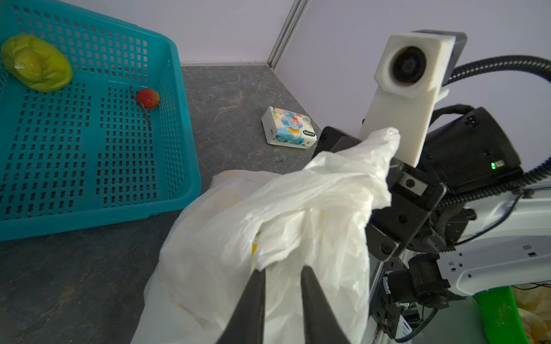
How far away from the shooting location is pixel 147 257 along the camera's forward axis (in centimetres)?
28.5

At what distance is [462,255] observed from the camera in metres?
0.362

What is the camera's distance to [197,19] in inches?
19.56

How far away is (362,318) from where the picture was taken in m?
0.091

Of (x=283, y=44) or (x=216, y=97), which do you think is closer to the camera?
(x=216, y=97)

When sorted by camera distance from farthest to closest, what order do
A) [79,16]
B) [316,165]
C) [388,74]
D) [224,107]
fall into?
[224,107] → [79,16] → [388,74] → [316,165]

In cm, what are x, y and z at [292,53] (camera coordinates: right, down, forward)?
(5.3, -42.0, 75.1)

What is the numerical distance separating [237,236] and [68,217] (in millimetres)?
213

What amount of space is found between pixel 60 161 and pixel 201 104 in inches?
10.87

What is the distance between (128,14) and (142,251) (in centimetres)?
44.0

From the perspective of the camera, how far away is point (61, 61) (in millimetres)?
316

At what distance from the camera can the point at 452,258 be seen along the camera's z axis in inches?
14.63

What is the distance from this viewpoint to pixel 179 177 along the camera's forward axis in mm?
296

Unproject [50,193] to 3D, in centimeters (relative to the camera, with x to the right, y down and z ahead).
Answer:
(-31.6, 3.2, 26.8)

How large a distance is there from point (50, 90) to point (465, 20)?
2.854 ft

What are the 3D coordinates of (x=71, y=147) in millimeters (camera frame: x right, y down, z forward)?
(-327, -32, 306)

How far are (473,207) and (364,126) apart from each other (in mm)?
148

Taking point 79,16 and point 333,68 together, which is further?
point 333,68

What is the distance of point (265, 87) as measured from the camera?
67.3 cm

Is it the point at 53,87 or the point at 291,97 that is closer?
the point at 53,87

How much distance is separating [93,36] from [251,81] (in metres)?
0.393

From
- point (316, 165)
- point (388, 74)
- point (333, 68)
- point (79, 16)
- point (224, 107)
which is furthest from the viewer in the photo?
point (333, 68)

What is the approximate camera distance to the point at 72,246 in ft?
0.835
